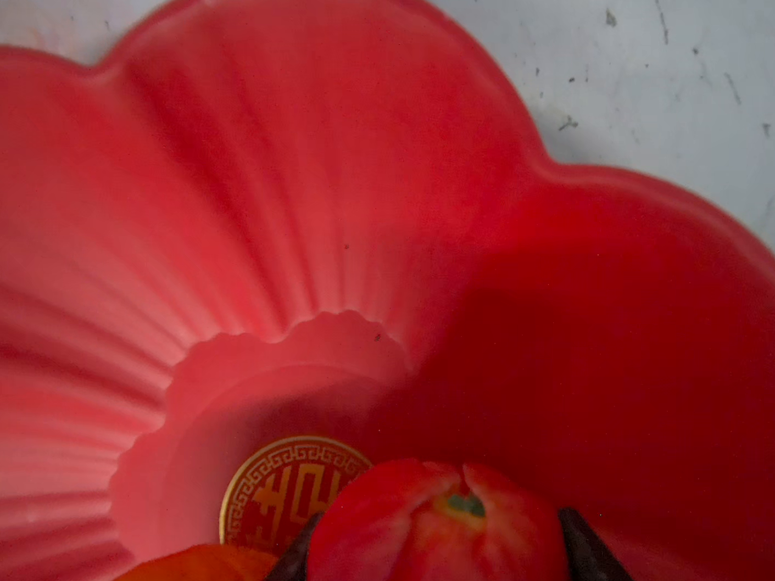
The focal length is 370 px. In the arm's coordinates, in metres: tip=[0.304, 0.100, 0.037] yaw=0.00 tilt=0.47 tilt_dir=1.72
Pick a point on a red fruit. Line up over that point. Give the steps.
Red fruit: pixel (416, 543)
Spot straight below the gripper: (439, 480)
Error right in the picture ≈ -0.001 m
Error up in the picture ≈ 0.011 m, after correcting for the viewing angle (in raw pixels, the point is below the landing spot)
Picture right, in the arm's axes = (cos(yaw), sin(yaw)) = (cos(0.00), sin(0.00)) = (1.000, 0.000)
Picture up, in the arm's axes = (-sin(yaw), cos(yaw)) = (0.000, 1.000)
Move = error right * picture right + error up * picture up = -0.001 * (1.000, 0.000) + 0.011 * (0.000, 1.000) = (-0.001, 0.011) m
Target = tip + move = (0.304, 0.100) + (-0.001, 0.011) = (0.303, 0.111) m
Length of the move = sqrt((-0.001)^2 + 0.011^2) = 0.011 m
Lined up to begin with (within 0.02 m)? 0.011 < 0.02, so yes
